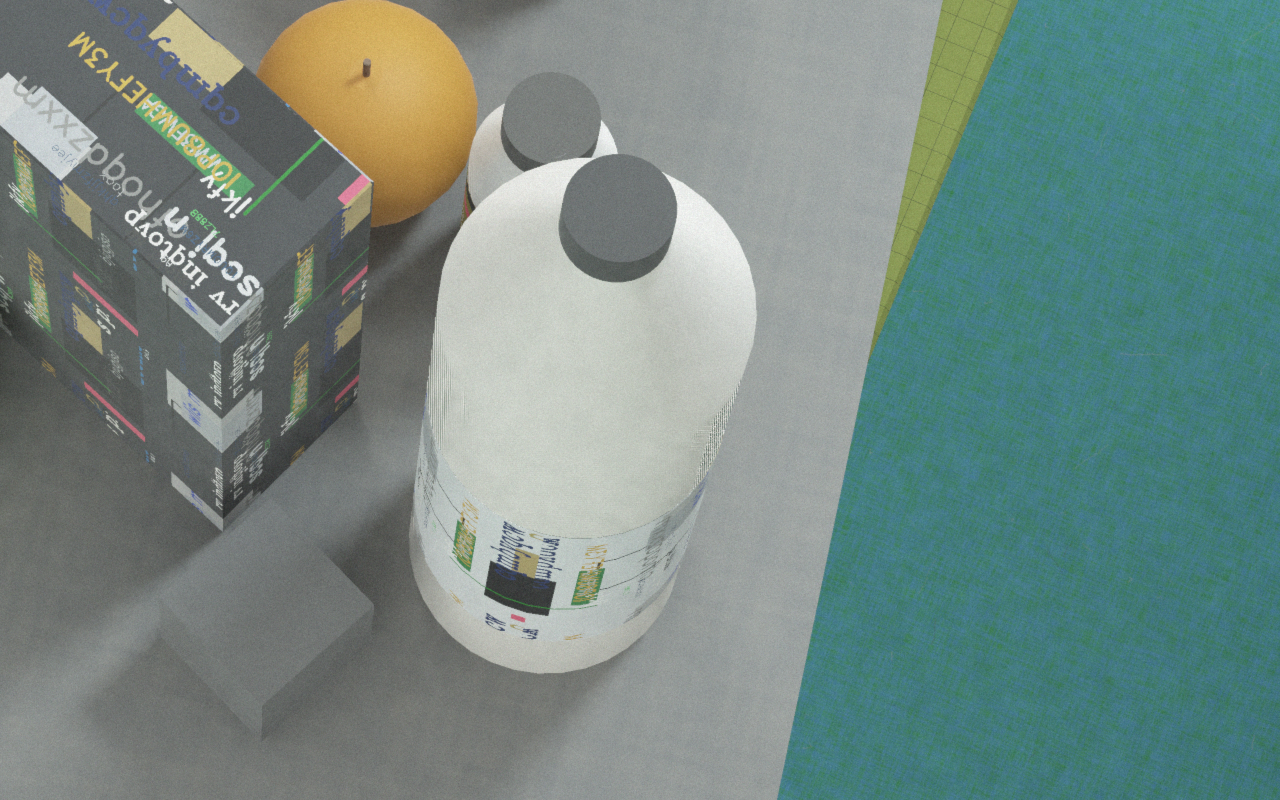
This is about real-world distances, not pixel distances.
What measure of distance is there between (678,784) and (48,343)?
0.244 meters

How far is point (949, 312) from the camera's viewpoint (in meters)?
2.374

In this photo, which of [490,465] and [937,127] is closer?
[490,465]

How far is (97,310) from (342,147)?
0.118 meters

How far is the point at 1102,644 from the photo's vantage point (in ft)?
7.631

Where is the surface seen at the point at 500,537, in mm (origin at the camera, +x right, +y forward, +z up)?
(-41, 1352, -40)

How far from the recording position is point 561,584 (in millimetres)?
1379

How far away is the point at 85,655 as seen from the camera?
1469 millimetres

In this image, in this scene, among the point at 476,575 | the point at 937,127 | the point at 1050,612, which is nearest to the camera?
the point at 476,575

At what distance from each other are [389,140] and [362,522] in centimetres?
12.5

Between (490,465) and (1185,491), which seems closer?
(490,465)

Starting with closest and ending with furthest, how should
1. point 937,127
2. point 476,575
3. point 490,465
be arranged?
point 490,465, point 476,575, point 937,127

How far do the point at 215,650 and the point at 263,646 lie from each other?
1.5cm

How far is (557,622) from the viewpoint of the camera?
1.421 metres

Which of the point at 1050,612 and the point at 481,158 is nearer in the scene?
the point at 481,158

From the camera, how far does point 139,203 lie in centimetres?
130.3

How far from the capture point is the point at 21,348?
59.02 inches

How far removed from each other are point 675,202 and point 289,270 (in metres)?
0.153

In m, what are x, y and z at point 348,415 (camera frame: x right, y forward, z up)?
(-0.095, 1.501, -0.005)

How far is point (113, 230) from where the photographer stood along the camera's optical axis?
4.266ft

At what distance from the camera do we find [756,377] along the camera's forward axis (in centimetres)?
151.7

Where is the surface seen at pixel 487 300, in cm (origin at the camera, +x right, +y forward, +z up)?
(-4.1, 124.8, 2.7)

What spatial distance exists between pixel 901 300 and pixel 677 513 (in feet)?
3.393
